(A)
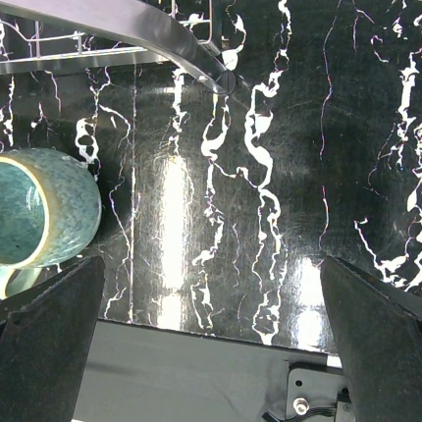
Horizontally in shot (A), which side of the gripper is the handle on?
left
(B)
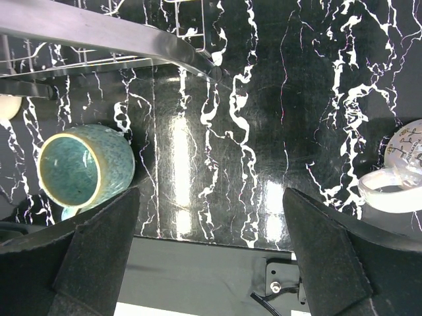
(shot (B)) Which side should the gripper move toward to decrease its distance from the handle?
right
